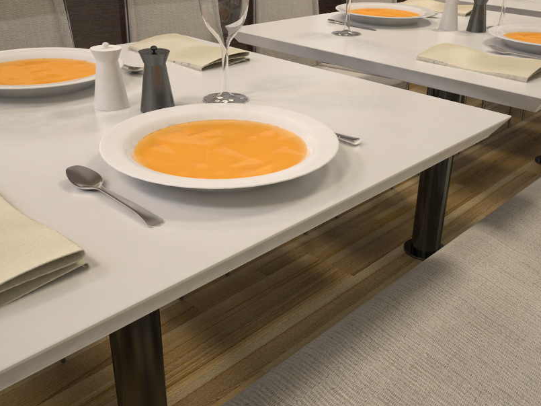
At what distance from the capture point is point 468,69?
4.33ft

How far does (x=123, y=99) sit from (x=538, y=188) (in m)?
0.93

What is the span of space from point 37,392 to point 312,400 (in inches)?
37.9

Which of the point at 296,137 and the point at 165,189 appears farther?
the point at 296,137

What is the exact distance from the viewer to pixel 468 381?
2.75 feet

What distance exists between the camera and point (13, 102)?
105cm

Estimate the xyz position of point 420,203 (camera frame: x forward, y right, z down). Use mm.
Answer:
(1980, 504, 1)

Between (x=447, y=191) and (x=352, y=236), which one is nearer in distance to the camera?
(x=447, y=191)

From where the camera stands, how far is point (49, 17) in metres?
1.73

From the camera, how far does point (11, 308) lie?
1.73 ft

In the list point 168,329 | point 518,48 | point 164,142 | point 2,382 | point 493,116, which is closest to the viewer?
point 2,382

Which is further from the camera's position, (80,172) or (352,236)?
(352,236)

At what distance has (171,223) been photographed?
666 mm

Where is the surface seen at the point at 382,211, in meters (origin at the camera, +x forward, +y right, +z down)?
(2.35, 0.44, 0.03)

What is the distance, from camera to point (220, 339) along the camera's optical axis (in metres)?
1.66

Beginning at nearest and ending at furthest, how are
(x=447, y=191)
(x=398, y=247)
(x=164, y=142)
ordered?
(x=164, y=142) → (x=447, y=191) → (x=398, y=247)

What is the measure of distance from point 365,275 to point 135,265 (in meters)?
1.44

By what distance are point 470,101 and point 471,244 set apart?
2.86 meters

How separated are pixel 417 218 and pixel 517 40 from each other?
2.36 feet

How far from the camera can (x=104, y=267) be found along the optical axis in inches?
23.0

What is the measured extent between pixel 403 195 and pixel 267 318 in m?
1.00

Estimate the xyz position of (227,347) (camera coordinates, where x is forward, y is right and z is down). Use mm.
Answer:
(1629, -115, 389)

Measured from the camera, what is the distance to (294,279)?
192 cm
